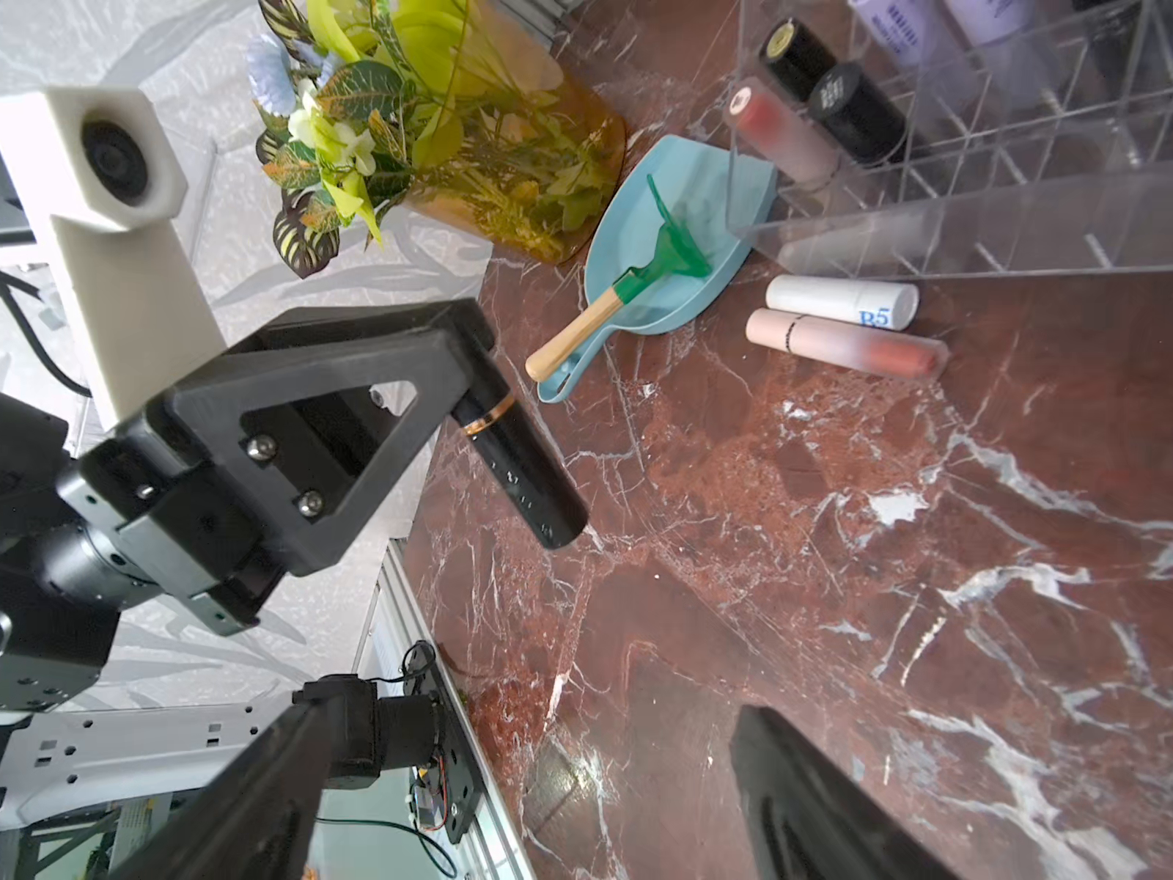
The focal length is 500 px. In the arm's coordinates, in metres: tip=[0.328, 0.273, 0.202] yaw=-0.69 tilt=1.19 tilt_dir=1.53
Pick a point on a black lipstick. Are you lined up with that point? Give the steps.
Black lipstick: at (518, 476)
Where the gripper would land, going straight down: (943, 691)
Offset right in the image ≈ -0.033 m
Offset up in the image ≈ 0.059 m
Image right, in the arm's axes = (cos(yaw), sin(yaw)) = (cos(-0.69), sin(-0.69)) = (0.771, -0.637)
Image up, in the arm's axes = (-sin(yaw), cos(yaw)) = (0.637, 0.771)
Move = offset right · image right + offset up · image up = -0.033 · (0.771, -0.637) + 0.059 · (0.637, 0.771) = (0.012, 0.067) m
Target = tip + move = (0.328, 0.273) + (0.012, 0.067) = (0.340, 0.340) m
Distance to move = √(0.012² + 0.067²) = 0.068 m
Lined up (within 0.02 m)? 0.068 ≥ 0.02, so no
